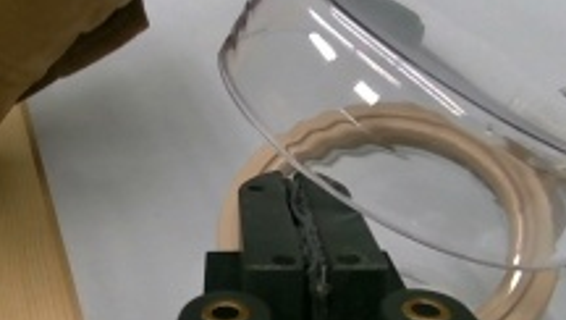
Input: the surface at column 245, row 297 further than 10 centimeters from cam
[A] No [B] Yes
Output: [A] No
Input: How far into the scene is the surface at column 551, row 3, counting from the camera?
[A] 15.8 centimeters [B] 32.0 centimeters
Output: [B] 32.0 centimeters
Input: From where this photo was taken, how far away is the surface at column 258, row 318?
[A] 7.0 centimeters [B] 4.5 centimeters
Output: [A] 7.0 centimeters
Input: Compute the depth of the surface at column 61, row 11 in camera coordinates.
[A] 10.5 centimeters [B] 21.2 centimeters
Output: [B] 21.2 centimeters
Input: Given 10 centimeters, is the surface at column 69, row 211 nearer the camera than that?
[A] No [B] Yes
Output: [A] No
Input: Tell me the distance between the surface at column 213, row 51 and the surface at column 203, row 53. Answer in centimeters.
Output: 0.6 centimeters
